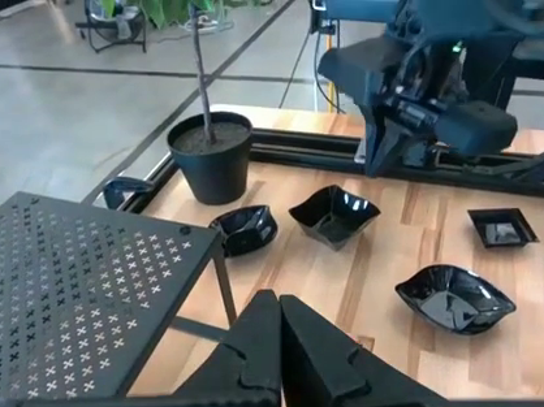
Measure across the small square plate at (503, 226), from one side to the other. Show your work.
Actual size ≈ 6.4 cm
Edge pixels: (476, 229), (530, 226)
Size in the image = √((530 − 476)² + (229 − 226)²) = 54 px
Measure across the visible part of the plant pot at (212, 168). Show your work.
Actual size ≈ 10.1 cm
Edge pixels: (173, 158), (247, 158)
Size in the image = 247 − 173 = 74 px
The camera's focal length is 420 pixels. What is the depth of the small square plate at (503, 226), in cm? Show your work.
Depth = focal length × actual size / size in the image = 420 × 6.4 / 54 = 49.8 cm
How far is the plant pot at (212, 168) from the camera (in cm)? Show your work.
Depth = focal length × actual size / size in the image = 420 × 10.1 / 74 = 57.3 cm
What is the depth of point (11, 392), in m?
0.260
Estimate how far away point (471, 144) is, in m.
0.323
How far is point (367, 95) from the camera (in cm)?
36.2
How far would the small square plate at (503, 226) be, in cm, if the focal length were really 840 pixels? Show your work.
Depth = focal length × actual size / size in the image = 840 × 6.4 / 54 = 99.6 cm
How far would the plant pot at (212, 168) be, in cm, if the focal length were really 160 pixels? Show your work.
Depth = focal length × actual size / size in the image = 160 × 10.1 / 74 = 21.8 cm
